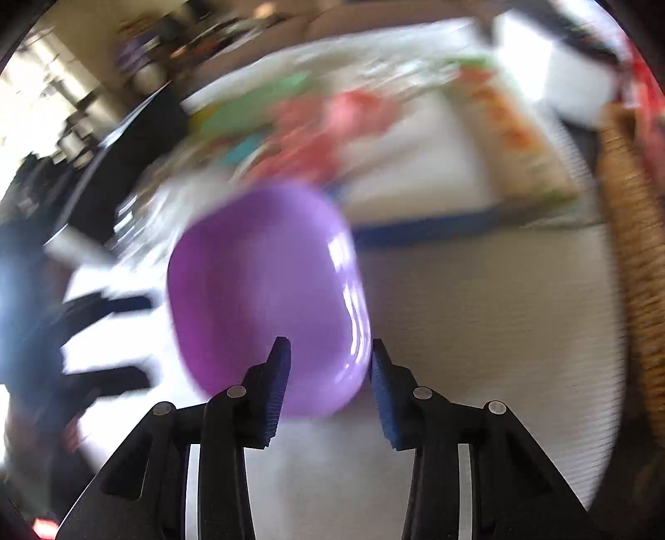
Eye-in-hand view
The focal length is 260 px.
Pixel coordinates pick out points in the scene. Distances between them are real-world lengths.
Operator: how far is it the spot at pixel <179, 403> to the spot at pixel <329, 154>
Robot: 0.242 m or so.
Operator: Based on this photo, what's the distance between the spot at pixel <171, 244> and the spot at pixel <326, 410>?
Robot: That's roughly 0.211 m.
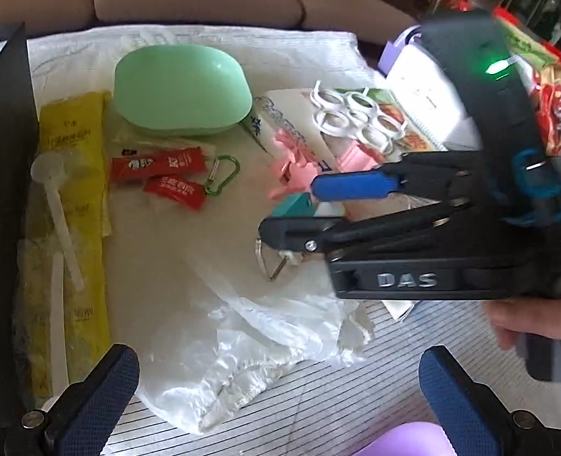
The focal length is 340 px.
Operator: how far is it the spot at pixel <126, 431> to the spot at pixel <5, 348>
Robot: 0.079 m or so.
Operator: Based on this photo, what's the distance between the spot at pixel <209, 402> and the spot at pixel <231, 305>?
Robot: That's roughly 0.054 m.
